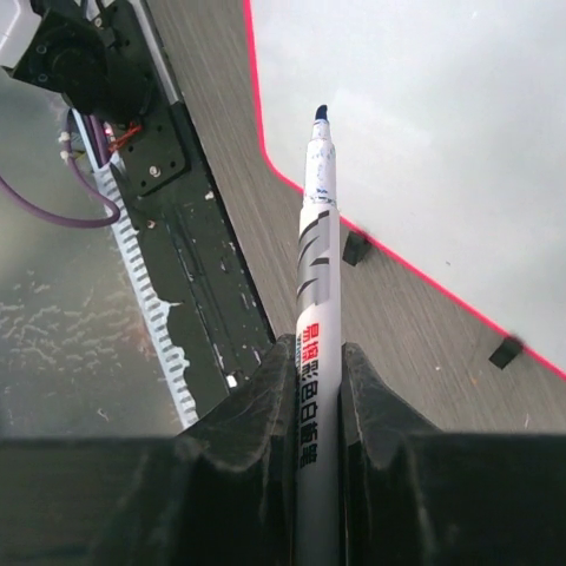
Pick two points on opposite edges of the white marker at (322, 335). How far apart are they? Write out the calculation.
Real size ≈ 1.0 cm
Edge pixels: (295, 335), (341, 335)
Apparent size = 341 - 295 = 46 px
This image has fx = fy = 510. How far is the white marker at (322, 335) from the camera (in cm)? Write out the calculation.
Depth = focal length · real size / apparent size = 510 · 1.0 / 46 = 11.1 cm
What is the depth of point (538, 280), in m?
0.30
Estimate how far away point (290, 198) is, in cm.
45.9
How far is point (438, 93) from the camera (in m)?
0.23
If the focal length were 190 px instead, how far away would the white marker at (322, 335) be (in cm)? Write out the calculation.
Depth = focal length · real size / apparent size = 190 · 1.0 / 46 = 4.1 cm
